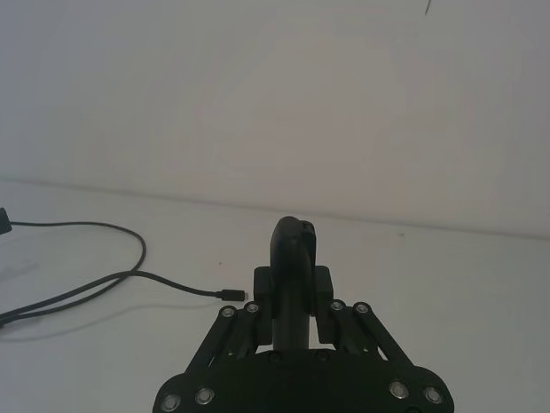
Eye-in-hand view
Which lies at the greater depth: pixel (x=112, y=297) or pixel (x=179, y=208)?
Pixel (x=179, y=208).

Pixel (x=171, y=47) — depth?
Approximately 54.7 cm.

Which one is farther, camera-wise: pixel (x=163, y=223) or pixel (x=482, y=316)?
Pixel (x=163, y=223).

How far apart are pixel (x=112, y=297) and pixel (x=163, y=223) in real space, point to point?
Approximately 18.1 cm.

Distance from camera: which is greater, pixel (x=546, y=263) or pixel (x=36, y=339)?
Pixel (x=546, y=263).

